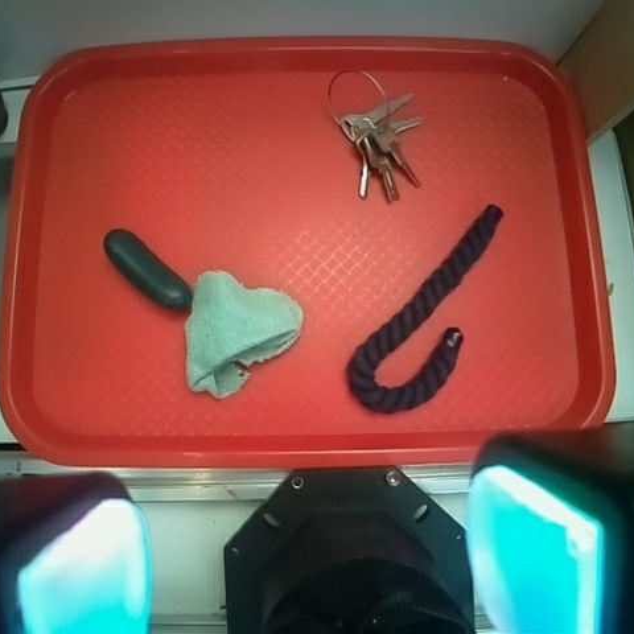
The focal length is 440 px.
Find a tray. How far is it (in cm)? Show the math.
Location: (175, 132)
Edges: (5, 253), (600, 253)
Apparent size = 600 - 5 = 595 px
Physical size ~ 40.2 cm
Distance from the camera = focal length * physical size / apparent size = 440 * 40.2 / 595 = 29.7 cm
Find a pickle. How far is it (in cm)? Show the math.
Location: (144, 264)
Edges: (107, 234), (187, 309)
Apparent size = sqrt((187 - 107)**2 + (309 - 234)**2) = 110 px
Physical size ~ 7.1 cm
Distance from the camera = focal length * physical size / apparent size = 440 * 7.1 / 110 = 28.4 cm
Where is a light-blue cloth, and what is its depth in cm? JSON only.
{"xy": [241, 329], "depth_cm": 25.9}
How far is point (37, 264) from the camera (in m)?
0.291
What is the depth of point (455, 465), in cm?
28.0
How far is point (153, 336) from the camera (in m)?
0.288
